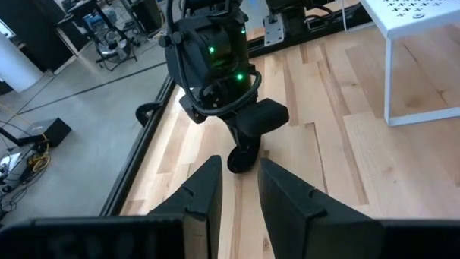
From the white perforated metal tray at (410, 7), is the gripper toward the left or right edge of the image?
Left
Against the small glossy black dish at (239, 162) as a reference, what is the depth of the white perforated metal tray at (410, 7) relative to the camera? Answer farther or closer.
Closer
For the white perforated metal tray at (410, 7), the stationary target, which direction must the small glossy black dish at (239, 162) be moved horizontally in the image?
Right
relative to the white perforated metal tray at (410, 7), is the small glossy black dish at (239, 162) down or up in the photo
Down
